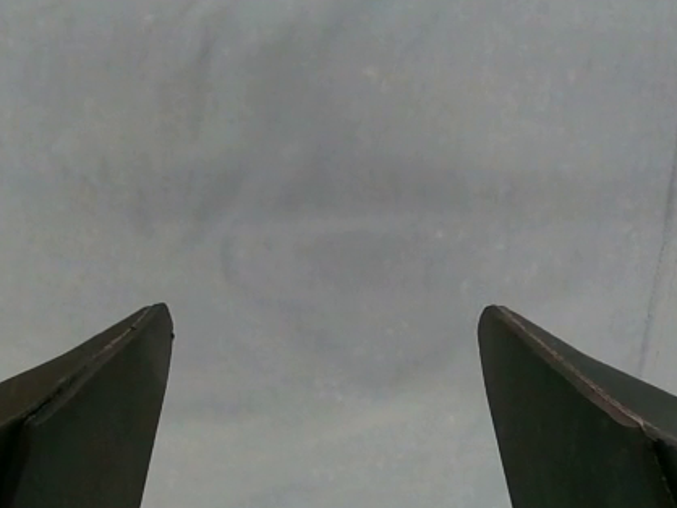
Q1. Guess how far the point at 590,47 is from the lens. In centimeters, please. Roughly is fine.
A1. 22 cm

Q2. From the camera's viewpoint, is the point at 85,94 closer in than the point at 54,416?
A2. Nope

Q3. Determine whether the point at 485,416 is positioned farther from the camera than the point at 76,207.
A3. Yep

